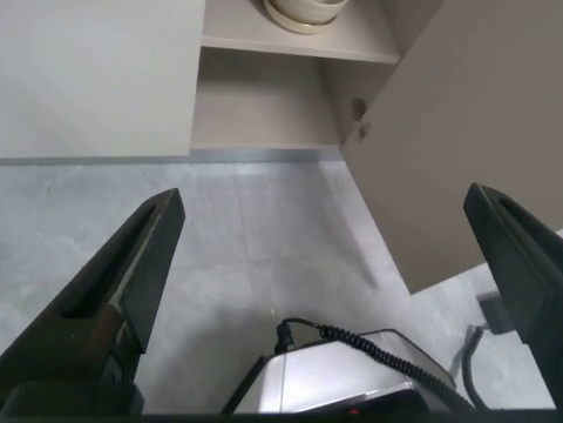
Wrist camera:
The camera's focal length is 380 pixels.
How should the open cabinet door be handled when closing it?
It should be swung shut gently on its hinges, after making sure that nothing is in its path.
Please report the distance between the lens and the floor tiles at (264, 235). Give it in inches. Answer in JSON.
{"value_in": 35.7}
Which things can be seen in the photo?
The photo shows an open cabinet with a shelf, crockery, a grey tiled floor, black gripper fingers, a coiled black cable and a silver and black device.
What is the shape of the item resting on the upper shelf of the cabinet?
It is round.
